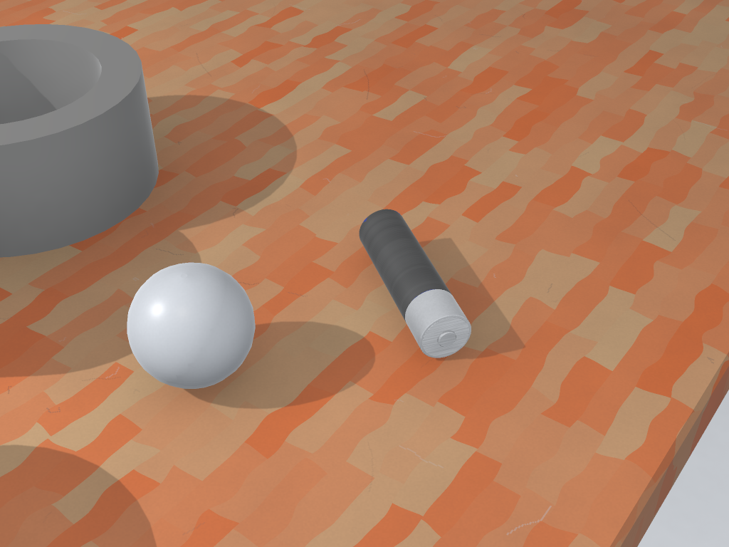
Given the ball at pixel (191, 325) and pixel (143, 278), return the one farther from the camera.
pixel (143, 278)
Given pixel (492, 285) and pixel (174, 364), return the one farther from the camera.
pixel (492, 285)
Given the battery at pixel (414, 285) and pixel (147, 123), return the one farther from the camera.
pixel (147, 123)
